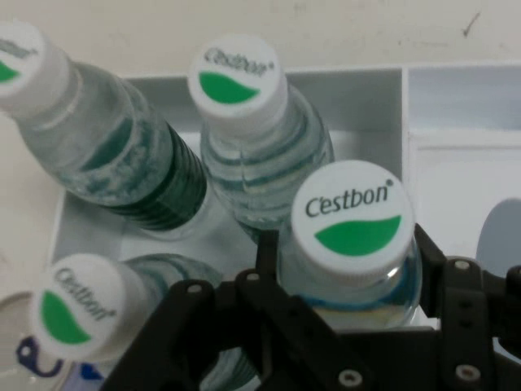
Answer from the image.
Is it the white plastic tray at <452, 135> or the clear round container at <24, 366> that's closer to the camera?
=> the clear round container
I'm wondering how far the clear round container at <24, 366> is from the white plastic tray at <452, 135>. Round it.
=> 0.22 meters
